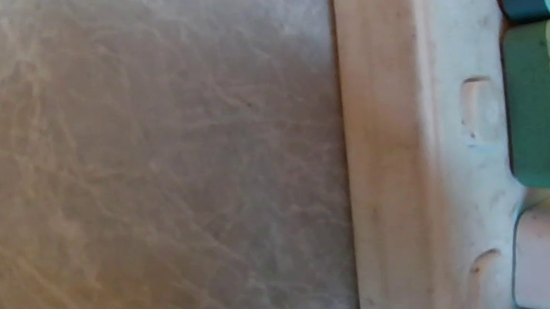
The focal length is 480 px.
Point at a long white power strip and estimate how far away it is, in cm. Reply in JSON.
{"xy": [419, 18], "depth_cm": 9.4}
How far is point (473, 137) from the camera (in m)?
0.101
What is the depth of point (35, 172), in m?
0.071
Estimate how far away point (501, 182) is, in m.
0.109
